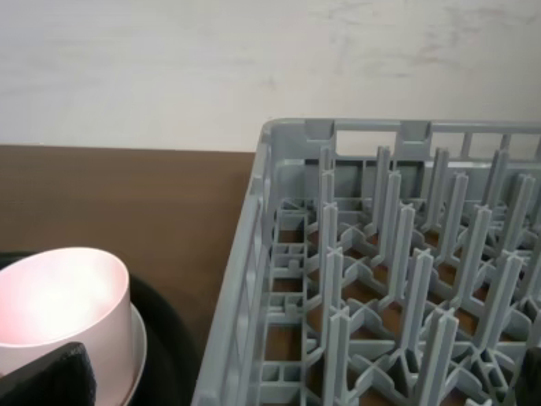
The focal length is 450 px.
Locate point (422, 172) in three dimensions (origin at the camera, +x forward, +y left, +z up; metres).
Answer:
(0.444, -0.156, 0.031)

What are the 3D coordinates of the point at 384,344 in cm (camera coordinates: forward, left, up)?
(29.4, -7.7, -9.6)

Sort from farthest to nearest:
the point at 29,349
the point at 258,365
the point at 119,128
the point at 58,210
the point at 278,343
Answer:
the point at 119,128, the point at 58,210, the point at 278,343, the point at 258,365, the point at 29,349

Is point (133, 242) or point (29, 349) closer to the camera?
point (29, 349)

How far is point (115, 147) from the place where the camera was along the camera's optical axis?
2.161 feet

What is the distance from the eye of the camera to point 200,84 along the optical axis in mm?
599

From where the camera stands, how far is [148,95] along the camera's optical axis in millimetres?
615

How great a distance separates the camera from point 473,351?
0.937 feet

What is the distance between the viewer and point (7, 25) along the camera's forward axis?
1.943 feet

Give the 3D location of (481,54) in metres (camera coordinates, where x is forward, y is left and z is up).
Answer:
(0.536, -0.264, 0.186)

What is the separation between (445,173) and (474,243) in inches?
4.75

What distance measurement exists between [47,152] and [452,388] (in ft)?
1.97

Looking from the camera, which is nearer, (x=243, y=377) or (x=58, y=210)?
(x=243, y=377)

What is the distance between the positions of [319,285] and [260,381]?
0.10m

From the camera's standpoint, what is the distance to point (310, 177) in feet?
1.54

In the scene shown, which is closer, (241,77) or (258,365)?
(258,365)

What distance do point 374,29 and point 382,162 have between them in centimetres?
21.3

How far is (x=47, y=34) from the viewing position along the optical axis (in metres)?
0.59

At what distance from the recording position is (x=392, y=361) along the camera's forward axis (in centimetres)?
28.3

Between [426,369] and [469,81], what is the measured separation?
0.44m

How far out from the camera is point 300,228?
441mm

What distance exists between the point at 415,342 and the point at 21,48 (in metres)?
0.60

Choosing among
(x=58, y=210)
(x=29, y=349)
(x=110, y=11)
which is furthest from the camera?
(x=110, y=11)
